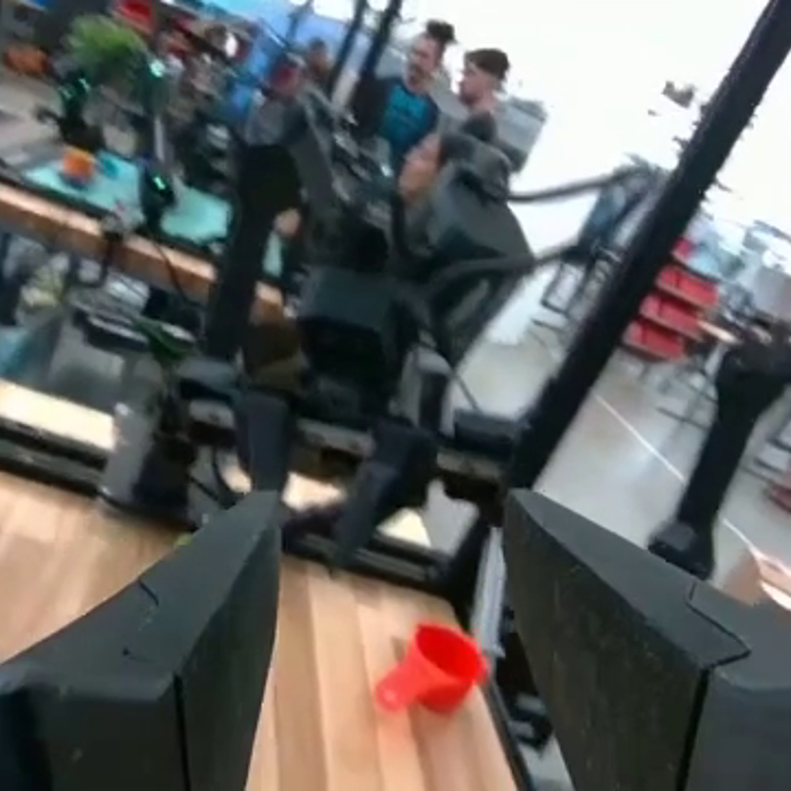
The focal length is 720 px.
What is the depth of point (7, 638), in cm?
55.7
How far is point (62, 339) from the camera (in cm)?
277.1
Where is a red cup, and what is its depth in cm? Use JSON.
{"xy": [442, 669], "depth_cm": 69.5}
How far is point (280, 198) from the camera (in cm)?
67.5
